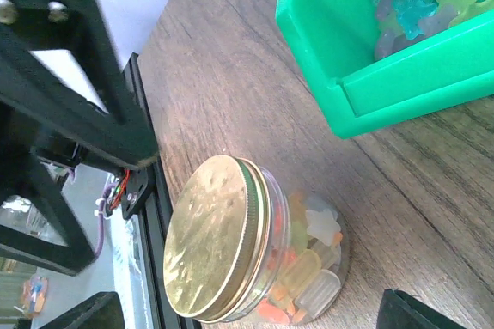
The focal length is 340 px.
one word, left or right: which side of the lid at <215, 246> is the bright green plastic three-compartment bin at <471, 61> on in the picture?
right
With an aperture of 2 inches, is the gripper too narrow for the jar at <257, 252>?
yes
Which direction on screen, down or up, brings the lid to the bright green plastic three-compartment bin at <471, 61>?
up
If the jar stays put, which way does the bright green plastic three-compartment bin at <471, 61> go to reach it, right or left?
left
